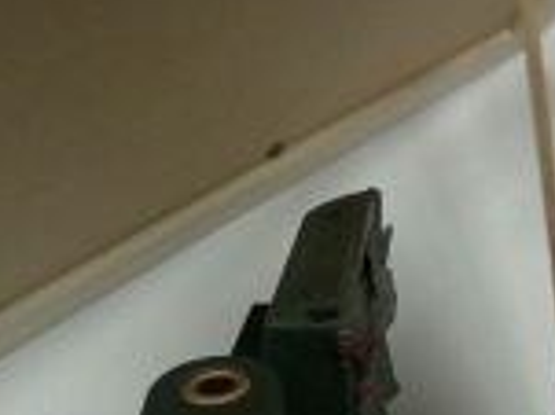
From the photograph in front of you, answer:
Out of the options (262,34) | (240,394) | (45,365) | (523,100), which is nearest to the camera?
(240,394)

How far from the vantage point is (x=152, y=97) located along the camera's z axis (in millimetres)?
163

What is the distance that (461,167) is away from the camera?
26.3 centimetres

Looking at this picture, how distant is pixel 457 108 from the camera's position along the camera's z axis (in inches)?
11.05

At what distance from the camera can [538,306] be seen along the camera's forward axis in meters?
0.227

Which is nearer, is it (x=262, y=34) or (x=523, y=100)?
(x=262, y=34)

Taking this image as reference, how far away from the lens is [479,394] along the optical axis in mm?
210

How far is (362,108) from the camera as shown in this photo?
0.812 feet

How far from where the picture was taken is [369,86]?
0.234 metres

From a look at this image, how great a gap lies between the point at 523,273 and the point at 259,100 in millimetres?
99

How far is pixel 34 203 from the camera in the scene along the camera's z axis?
6.66 inches

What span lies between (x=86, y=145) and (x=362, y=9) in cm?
7.0

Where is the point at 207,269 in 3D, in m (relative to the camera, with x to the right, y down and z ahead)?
(-0.019, 0.019, 0.243)

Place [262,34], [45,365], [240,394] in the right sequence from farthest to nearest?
[45,365] > [262,34] > [240,394]

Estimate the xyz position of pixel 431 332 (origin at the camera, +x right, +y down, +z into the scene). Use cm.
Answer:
(4.5, 3.6, 22.4)

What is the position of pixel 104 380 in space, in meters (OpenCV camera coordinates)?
(-0.045, 0.046, 0.222)

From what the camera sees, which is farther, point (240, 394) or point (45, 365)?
point (45, 365)

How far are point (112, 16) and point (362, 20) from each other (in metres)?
0.075

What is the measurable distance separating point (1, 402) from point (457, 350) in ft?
0.399

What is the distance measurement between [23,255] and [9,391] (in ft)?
0.181

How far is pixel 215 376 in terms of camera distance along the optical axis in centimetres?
7.2

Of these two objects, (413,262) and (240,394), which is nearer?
(240,394)

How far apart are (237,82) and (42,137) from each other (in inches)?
1.82
